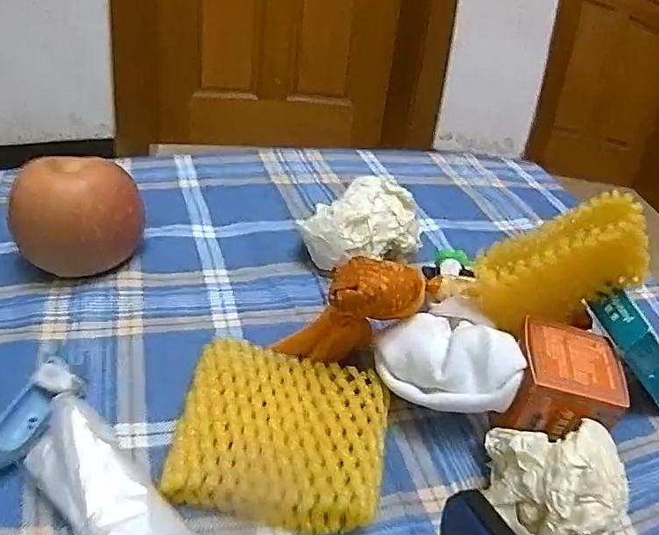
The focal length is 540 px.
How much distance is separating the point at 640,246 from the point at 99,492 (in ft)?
0.755

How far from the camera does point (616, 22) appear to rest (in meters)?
1.783

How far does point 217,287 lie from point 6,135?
1479 millimetres

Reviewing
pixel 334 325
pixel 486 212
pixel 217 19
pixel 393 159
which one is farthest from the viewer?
pixel 217 19

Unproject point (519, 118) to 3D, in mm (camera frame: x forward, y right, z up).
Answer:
(1722, 656, 510)

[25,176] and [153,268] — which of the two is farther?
[153,268]

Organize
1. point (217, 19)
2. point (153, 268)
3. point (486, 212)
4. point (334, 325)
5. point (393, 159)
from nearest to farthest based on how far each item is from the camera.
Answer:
point (334, 325) < point (153, 268) < point (486, 212) < point (393, 159) < point (217, 19)

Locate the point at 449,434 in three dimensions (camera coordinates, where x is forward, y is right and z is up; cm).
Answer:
(22.8, 5.5, -7.1)

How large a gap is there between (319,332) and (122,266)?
0.422 feet

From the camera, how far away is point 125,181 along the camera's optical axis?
0.275 meters

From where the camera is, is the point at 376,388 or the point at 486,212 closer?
the point at 376,388

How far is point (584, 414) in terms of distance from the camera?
0.202 m

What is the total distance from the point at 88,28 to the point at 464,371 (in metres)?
1.463

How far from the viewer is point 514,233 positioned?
15.33 inches

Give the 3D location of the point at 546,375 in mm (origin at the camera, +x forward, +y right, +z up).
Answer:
(204, 89, -40)

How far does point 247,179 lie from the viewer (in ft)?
1.296

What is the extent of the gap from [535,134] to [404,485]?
1800 millimetres

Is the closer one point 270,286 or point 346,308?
point 346,308

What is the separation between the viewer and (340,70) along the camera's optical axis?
1743mm

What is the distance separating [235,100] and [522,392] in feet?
5.508

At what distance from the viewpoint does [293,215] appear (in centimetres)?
35.8

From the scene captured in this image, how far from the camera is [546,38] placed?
61.60 inches

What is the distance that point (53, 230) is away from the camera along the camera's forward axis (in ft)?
0.803
